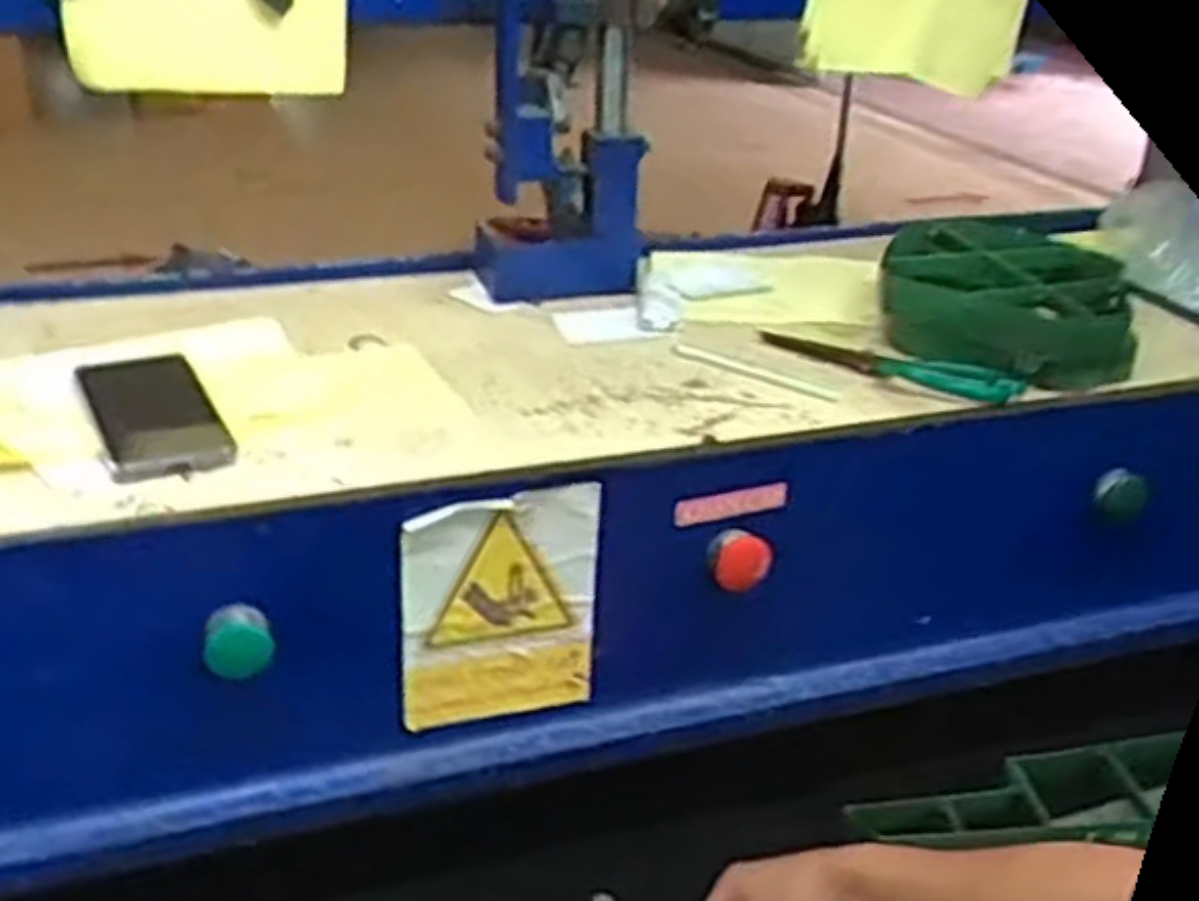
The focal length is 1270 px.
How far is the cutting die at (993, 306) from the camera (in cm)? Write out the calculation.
Edge pixels: (880, 278), (1137, 339)
Actual span ~ 22.8 cm
Apparent span = sqrt((1137 - 880)**2 + (339 - 278)**2) = 264 px
Depth = focal length * actual span / apparent span = 1270 * 22.8 / 264 = 109.7 cm
